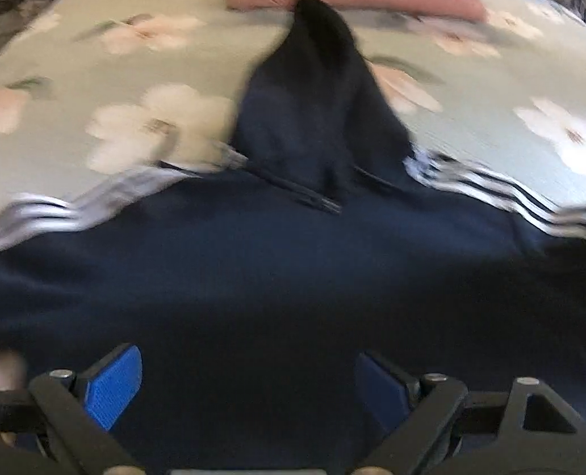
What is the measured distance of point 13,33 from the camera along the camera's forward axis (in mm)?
1079

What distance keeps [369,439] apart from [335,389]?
0.045 m

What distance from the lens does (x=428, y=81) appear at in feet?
2.006

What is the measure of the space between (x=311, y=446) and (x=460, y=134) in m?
0.435

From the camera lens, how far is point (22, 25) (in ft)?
3.544

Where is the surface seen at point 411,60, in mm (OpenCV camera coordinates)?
(207, -301, 660)

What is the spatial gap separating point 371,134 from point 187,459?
1.213ft

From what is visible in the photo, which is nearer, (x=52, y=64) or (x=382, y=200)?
(x=382, y=200)

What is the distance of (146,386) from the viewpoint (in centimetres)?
27.8

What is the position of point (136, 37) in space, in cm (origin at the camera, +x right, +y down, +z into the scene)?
(-29.2, -39.0, 71.1)

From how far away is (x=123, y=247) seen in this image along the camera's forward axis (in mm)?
358

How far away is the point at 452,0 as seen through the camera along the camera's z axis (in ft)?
2.645

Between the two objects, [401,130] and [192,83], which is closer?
[401,130]

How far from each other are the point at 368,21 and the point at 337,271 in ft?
2.102

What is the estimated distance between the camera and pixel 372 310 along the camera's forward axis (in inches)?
13.14

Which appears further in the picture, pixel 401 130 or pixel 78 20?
pixel 78 20

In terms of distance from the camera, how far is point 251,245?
36.9cm

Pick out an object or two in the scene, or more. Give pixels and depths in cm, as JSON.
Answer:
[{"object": "bed", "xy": [72, 76], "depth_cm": 61.1}, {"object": "navy hoodie", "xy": [254, 269], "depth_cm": 35.4}]
